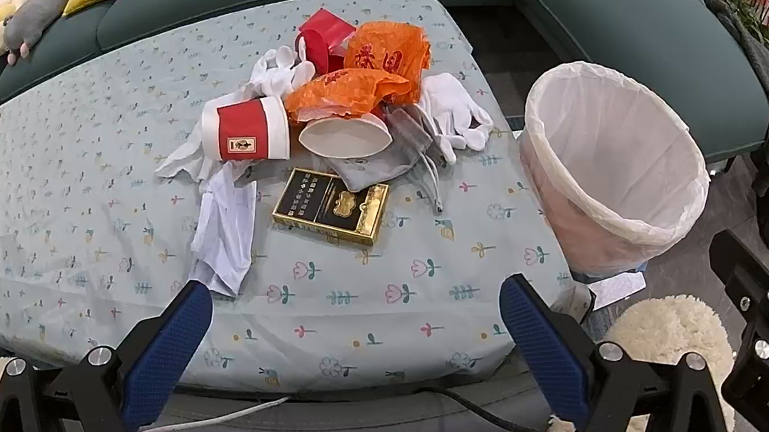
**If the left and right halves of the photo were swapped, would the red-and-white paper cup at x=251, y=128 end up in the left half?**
no

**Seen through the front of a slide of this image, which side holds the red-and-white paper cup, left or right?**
left

